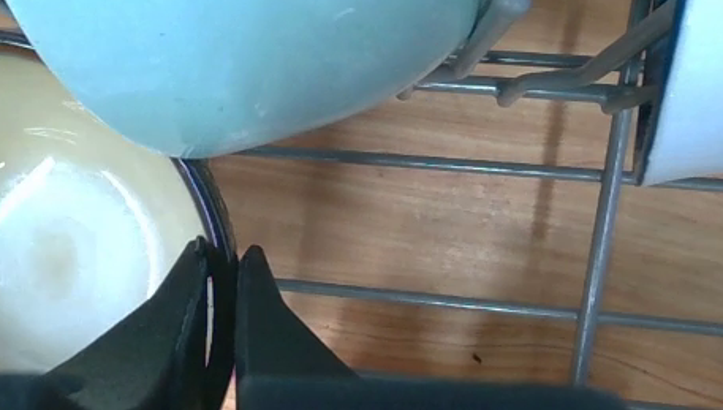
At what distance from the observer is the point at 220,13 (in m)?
0.084

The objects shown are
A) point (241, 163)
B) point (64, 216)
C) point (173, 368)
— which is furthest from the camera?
point (241, 163)

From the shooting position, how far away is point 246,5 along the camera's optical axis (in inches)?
3.31

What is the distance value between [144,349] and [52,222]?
0.103 metres

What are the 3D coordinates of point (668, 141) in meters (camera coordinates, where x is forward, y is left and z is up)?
(0.100, -0.041, 0.009)

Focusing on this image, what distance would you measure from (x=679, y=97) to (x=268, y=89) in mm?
53

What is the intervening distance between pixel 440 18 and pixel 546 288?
153 mm

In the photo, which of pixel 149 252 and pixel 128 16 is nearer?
pixel 128 16

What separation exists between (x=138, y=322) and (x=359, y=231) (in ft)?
0.449

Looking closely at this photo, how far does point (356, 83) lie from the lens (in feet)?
0.330

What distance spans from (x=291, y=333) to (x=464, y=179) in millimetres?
139

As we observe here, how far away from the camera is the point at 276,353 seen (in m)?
0.088

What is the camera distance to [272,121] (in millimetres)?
102

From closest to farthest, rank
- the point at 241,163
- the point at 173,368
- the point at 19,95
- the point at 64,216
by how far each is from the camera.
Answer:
1. the point at 173,368
2. the point at 19,95
3. the point at 64,216
4. the point at 241,163

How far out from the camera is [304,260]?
23.2 cm

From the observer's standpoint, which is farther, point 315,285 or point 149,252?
point 315,285

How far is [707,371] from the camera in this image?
24.0cm

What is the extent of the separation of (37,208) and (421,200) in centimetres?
11.9

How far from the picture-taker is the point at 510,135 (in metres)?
0.220

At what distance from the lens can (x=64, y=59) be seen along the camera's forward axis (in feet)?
0.287

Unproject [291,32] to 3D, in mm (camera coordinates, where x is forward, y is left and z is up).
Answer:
(89, 9, 23)

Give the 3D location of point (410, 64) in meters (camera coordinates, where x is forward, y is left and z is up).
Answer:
(0.104, -0.007, 0.021)
